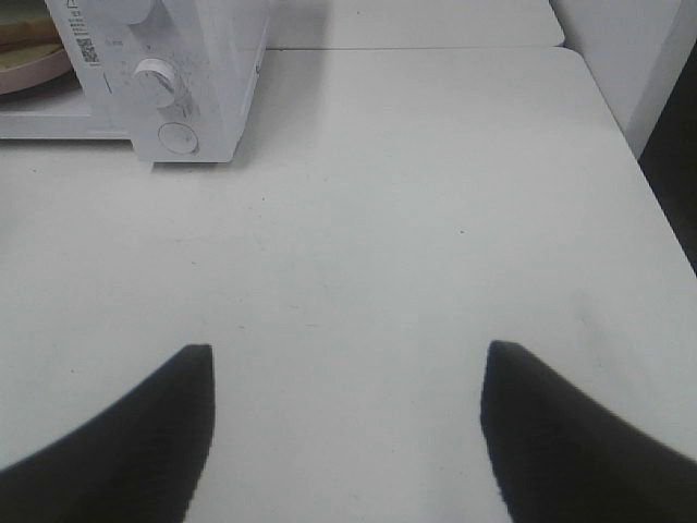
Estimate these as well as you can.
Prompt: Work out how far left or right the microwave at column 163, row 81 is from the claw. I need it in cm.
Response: I'd say 14.4 cm to the left.

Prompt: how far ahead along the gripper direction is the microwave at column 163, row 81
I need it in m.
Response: Looks like 0.369 m.

